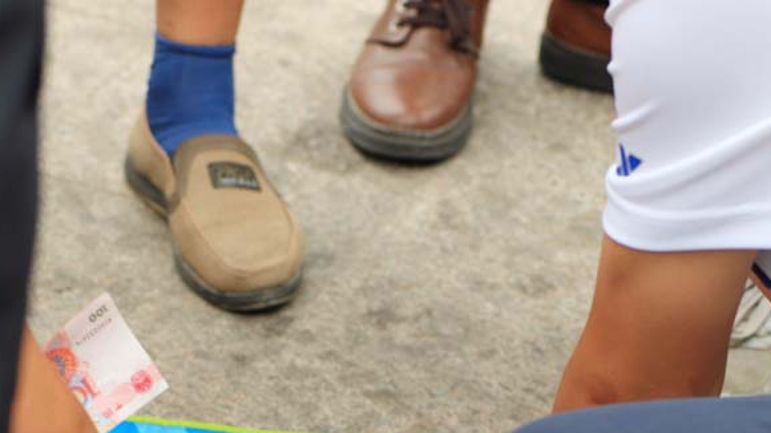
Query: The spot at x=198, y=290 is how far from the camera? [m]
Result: 2.13
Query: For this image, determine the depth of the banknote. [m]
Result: 1.63
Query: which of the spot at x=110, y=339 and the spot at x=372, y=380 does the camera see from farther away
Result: spot at x=372, y=380
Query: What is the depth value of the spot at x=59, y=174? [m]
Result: 2.31
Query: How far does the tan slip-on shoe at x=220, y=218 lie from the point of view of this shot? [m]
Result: 2.12
